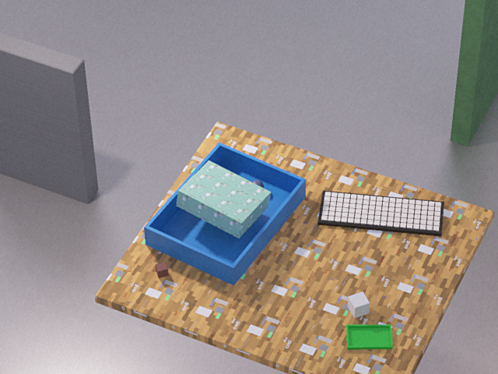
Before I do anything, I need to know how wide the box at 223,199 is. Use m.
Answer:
0.23 m
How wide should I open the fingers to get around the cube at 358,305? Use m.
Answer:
0.06 m
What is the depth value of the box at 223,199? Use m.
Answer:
4.74 m
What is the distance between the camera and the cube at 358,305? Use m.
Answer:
4.55 m
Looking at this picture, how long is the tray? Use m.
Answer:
0.12 m
